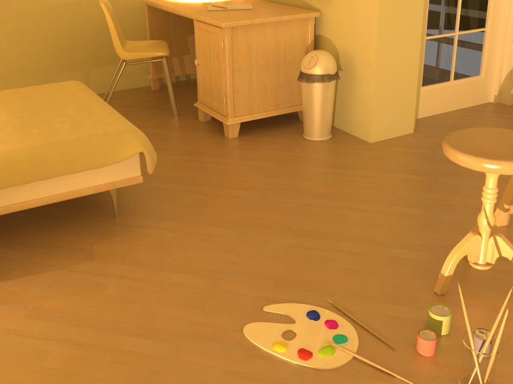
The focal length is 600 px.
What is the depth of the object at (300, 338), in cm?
197.6
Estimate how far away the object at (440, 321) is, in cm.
196.7
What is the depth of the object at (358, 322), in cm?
201.3
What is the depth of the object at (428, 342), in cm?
187.4
